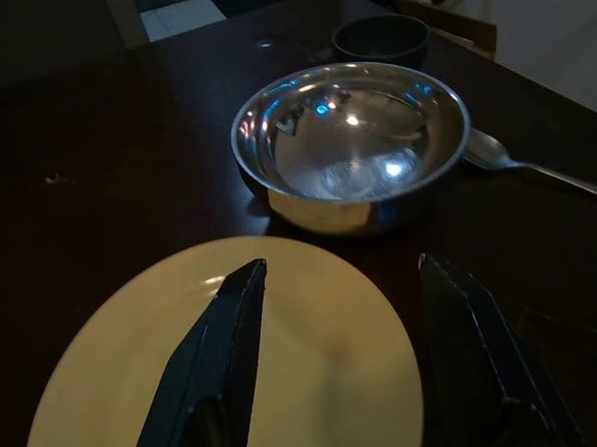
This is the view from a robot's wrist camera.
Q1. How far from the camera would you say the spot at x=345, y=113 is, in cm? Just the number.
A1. 32.6

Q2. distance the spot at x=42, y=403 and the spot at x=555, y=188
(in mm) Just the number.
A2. 375

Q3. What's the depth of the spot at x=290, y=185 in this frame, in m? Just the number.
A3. 0.284

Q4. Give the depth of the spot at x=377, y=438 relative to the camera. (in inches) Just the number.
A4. 7.9

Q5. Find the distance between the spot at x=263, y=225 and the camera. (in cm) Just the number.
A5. 31.6

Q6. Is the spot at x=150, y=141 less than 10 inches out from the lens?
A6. no

